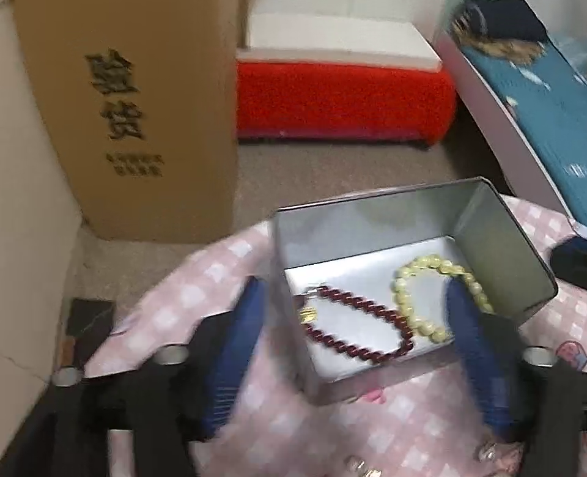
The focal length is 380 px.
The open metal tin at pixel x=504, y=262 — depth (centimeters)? 22.0
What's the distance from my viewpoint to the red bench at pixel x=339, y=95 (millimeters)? 1159
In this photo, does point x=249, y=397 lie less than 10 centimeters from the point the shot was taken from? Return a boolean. False
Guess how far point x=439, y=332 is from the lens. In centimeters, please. 22.7
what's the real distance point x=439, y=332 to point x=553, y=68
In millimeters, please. 1454
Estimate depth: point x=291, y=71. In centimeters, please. 107.4
